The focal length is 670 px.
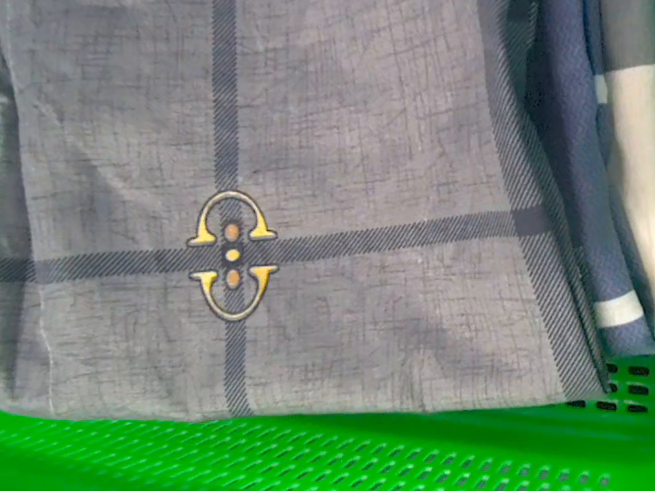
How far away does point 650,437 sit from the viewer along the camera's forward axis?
0.695ft

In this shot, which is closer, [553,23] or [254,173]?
[553,23]

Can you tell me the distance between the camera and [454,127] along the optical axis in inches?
7.61

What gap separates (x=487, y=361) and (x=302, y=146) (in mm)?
85

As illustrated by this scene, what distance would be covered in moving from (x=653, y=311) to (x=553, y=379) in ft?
0.13

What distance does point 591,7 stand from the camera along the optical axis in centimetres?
18.8

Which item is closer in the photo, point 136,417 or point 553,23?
point 553,23

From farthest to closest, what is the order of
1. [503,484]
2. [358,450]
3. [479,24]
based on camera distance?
[358,450] → [503,484] → [479,24]

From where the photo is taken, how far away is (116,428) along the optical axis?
11.92 inches

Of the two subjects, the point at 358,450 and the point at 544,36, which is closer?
the point at 544,36

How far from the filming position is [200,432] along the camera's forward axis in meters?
0.29

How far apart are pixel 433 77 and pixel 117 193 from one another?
11.5 cm

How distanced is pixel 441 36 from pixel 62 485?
185mm

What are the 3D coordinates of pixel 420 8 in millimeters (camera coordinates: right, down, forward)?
(28, -64, 197)

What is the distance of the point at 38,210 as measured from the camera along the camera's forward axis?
263mm

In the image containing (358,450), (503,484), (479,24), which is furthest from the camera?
(358,450)

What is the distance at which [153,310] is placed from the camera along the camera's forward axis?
0.25m

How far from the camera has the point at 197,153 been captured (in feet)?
0.80

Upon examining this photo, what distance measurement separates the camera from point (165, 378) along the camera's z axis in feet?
0.81

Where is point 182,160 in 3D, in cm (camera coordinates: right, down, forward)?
(-4.2, -2.6, 24.6)

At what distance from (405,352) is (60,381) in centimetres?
11.9

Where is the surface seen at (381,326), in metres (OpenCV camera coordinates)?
(0.018, 0.023, 0.213)

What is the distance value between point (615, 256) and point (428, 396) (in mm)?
70
